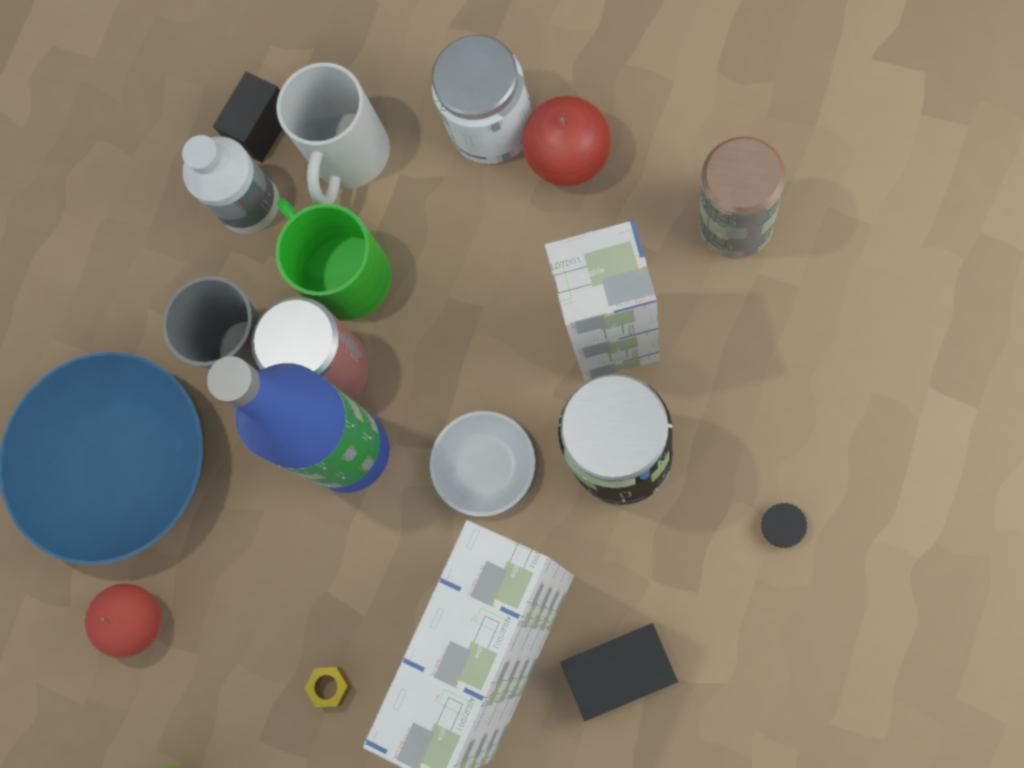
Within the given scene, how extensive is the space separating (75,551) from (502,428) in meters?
0.389

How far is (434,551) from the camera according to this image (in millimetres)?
1061

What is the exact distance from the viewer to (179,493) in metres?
1.084

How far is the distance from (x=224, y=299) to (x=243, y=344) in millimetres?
74

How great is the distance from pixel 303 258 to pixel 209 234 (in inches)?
4.26

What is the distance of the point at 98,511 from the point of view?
110.3 cm

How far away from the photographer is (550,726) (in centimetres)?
101.7

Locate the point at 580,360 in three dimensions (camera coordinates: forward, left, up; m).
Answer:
(1.001, -0.056, 0.019)

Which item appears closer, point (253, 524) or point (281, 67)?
point (253, 524)

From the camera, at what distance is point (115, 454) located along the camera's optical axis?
1.114m

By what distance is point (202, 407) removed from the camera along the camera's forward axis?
111.7 cm

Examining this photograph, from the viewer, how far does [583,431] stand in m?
0.922

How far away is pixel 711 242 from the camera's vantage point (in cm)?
106.3

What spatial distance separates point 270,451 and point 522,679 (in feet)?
0.924

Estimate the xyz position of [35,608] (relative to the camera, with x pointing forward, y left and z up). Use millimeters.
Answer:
(1097, 430, -203)

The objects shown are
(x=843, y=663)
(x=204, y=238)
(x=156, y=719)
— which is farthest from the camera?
(x=204, y=238)

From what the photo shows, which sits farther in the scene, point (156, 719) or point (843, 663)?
point (156, 719)
